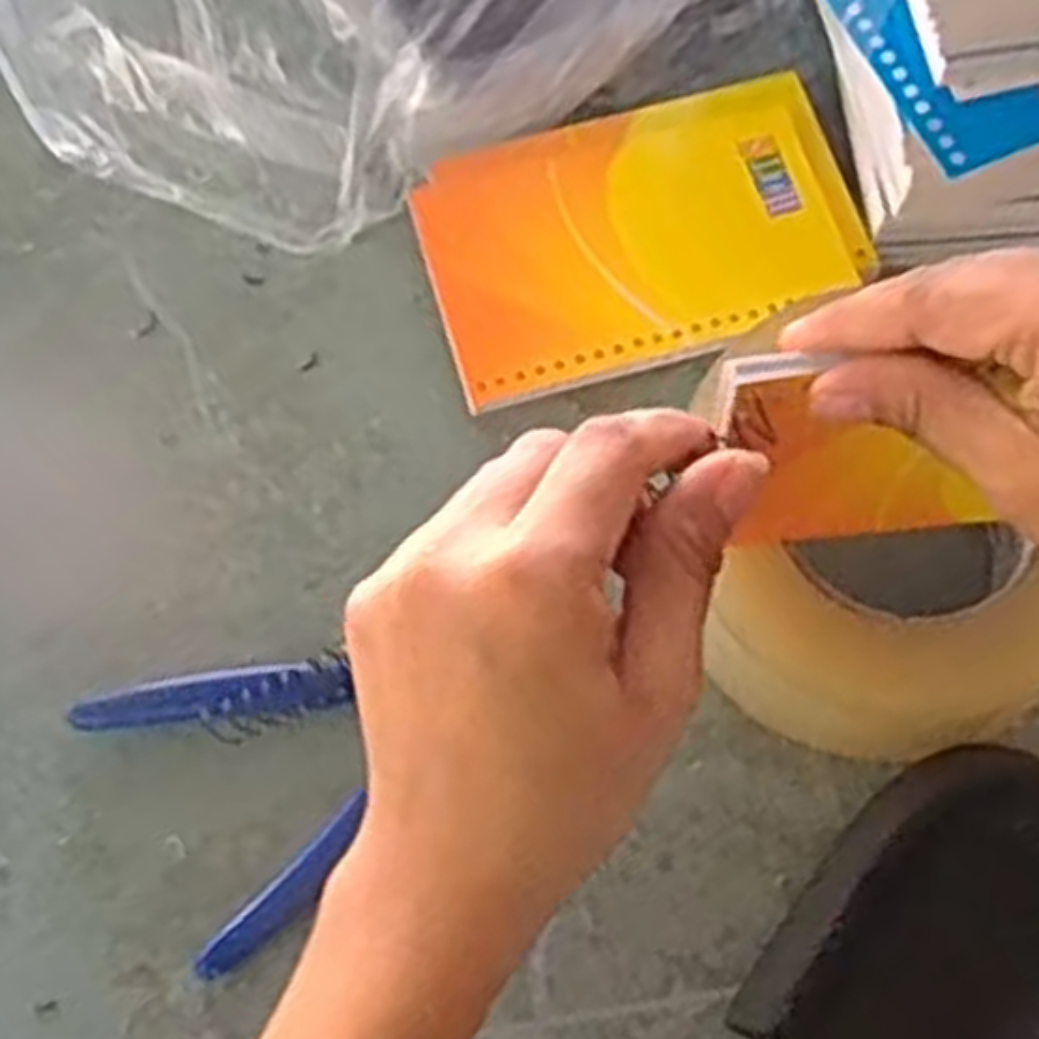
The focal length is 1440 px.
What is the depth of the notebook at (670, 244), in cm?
45.8
